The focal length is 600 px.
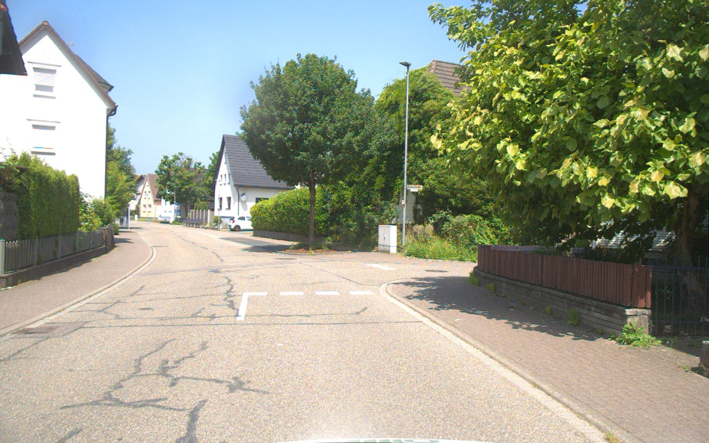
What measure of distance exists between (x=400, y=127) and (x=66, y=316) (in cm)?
2179

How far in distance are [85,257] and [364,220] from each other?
533 inches

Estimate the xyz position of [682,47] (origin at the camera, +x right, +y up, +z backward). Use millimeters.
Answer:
(3464, 1752, -6418)

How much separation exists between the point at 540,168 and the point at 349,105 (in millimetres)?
17156

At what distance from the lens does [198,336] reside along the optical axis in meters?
7.89

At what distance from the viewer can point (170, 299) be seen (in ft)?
37.7

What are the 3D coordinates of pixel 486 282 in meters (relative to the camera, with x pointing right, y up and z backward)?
(2.79, -1.36, -13.18)

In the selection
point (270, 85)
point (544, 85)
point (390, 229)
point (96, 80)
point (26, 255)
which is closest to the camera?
point (544, 85)

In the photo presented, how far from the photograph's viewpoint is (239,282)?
1441 cm

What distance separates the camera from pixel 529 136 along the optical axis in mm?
9106

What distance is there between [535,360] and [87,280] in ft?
38.5

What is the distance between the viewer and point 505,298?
36.9 feet

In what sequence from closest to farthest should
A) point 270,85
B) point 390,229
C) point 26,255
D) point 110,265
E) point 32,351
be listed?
point 32,351
point 26,255
point 110,265
point 270,85
point 390,229

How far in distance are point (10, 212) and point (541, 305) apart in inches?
439

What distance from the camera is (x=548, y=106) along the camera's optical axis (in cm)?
821

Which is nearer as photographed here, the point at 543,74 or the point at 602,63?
the point at 602,63

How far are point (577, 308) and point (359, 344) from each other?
333 centimetres

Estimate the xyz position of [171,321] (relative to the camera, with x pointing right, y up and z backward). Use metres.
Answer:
(-2.82, -1.47, -8.91)

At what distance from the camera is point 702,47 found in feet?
24.3

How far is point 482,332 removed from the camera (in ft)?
26.6

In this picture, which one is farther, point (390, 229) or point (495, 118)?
point (390, 229)

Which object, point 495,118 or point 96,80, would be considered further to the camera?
point 96,80

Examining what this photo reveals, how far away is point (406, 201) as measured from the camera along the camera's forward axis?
2547 centimetres
